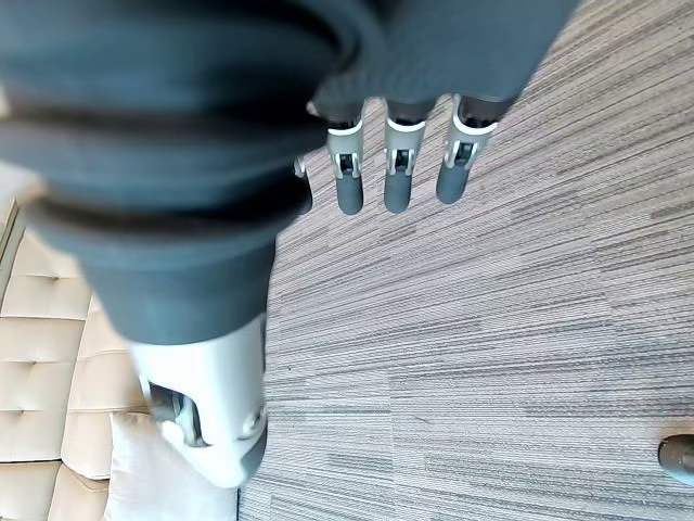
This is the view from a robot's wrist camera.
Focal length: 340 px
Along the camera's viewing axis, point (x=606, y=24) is 620mm out.
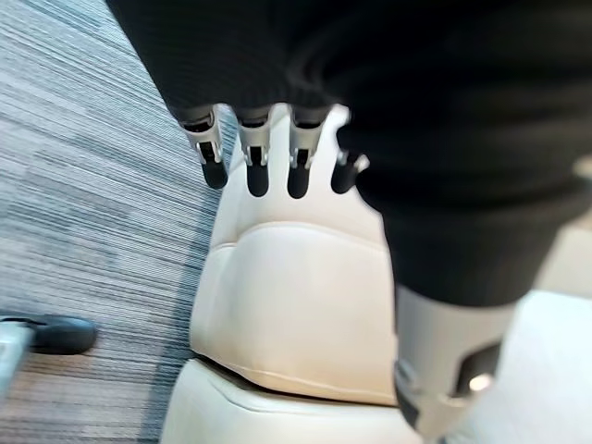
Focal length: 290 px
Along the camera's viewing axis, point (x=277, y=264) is 355mm out.
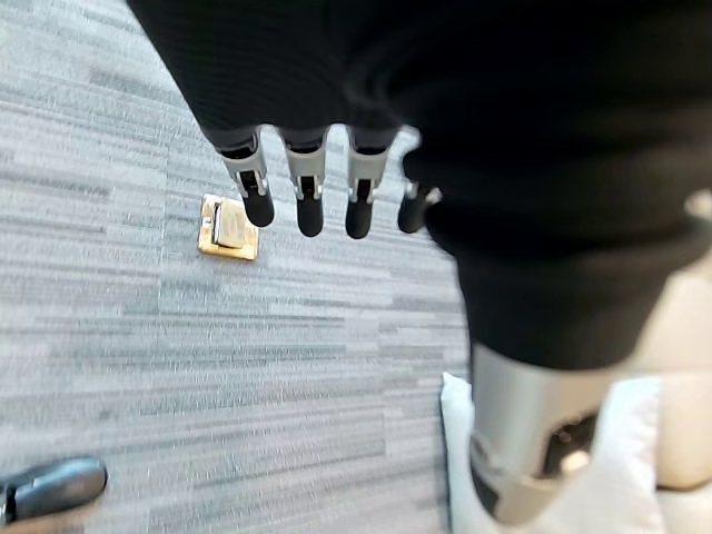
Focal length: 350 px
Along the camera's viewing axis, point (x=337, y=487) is 681mm out.
